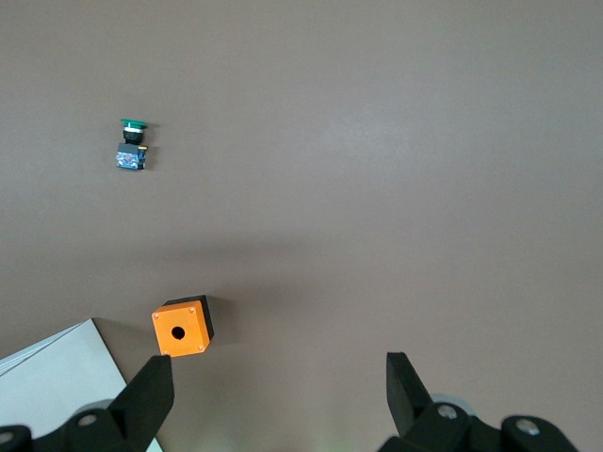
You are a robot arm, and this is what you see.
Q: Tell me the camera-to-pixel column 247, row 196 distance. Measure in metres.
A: 0.613
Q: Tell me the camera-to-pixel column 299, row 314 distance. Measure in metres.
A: 0.638
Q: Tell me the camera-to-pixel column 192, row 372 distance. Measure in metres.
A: 0.656
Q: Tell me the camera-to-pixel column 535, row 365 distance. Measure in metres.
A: 0.640
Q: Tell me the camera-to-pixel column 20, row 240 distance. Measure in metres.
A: 0.629
